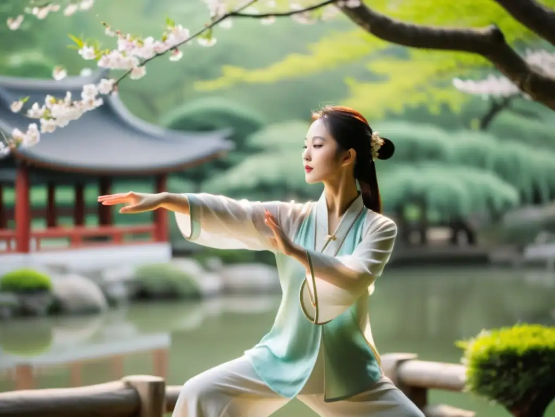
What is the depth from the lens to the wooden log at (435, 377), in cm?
551.6
